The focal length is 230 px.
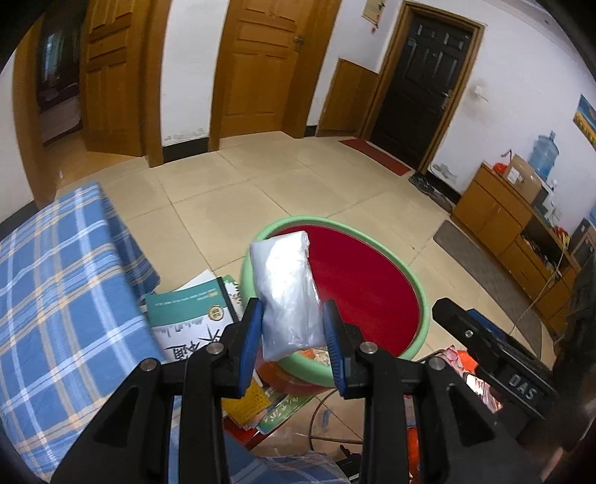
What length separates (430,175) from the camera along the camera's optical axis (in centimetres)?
207.7

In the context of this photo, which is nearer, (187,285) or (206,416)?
(206,416)

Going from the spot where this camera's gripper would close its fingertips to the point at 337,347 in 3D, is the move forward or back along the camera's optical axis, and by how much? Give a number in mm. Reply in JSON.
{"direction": "back", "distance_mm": 47}

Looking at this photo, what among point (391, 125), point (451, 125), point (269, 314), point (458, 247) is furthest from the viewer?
point (391, 125)

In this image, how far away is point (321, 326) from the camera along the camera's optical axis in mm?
119

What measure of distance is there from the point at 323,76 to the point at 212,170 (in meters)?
1.344

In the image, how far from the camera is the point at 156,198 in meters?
1.054

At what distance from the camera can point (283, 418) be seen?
1.132 ft

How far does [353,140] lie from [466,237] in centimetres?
162.2

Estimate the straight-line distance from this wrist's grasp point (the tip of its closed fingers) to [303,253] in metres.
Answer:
0.031

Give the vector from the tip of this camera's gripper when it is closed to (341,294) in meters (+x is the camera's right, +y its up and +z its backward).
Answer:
(0.087, -0.055, -0.289)

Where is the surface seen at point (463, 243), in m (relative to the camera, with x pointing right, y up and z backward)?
(1.326, 0.025, -1.449)

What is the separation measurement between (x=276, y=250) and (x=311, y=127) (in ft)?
7.471

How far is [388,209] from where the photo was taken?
1.468m

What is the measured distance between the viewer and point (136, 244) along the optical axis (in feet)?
1.243

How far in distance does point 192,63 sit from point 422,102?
7.425 ft

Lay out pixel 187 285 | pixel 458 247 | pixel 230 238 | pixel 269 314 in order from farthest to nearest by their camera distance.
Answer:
pixel 458 247 → pixel 230 238 → pixel 187 285 → pixel 269 314

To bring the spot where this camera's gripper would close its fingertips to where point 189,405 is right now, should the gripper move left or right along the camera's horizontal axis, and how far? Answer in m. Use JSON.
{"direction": "left", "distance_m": 0.030}

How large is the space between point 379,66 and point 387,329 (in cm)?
282.3

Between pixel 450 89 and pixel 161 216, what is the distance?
2.787 m

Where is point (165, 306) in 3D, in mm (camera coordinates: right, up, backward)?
(-276, -127, -418)

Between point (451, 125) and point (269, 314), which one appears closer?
point (269, 314)

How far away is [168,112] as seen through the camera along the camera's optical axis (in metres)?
1.076

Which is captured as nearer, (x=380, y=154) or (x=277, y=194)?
(x=277, y=194)

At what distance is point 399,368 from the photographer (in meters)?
0.069

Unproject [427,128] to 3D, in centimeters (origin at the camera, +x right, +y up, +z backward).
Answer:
(142.8, 128.3, -194.3)

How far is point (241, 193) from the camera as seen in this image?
1.228m
